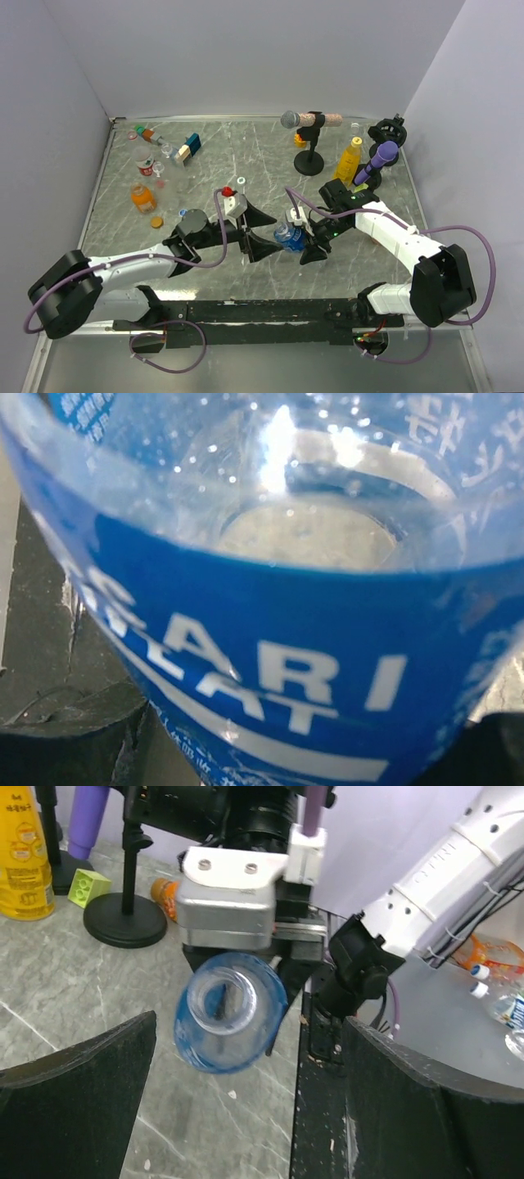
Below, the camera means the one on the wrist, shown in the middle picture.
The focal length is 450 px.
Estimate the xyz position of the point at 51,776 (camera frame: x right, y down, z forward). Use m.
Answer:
(-0.019, 0.017, 0.042)

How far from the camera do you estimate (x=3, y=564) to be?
301mm

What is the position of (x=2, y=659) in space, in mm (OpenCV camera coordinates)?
(-170, 46, 303)

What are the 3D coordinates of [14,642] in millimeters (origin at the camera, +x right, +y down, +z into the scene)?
(-160, 34, 299)

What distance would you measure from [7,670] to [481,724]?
0.327 meters

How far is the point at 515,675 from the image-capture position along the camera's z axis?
0.215 meters

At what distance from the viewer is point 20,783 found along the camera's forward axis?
3.8 cm

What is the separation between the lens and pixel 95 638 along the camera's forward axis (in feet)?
0.928

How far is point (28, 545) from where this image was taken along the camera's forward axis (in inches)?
11.62

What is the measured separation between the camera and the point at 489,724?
33 millimetres

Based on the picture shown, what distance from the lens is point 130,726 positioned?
2.84 inches

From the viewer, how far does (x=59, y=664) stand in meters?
0.289

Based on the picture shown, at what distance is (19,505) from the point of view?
297mm
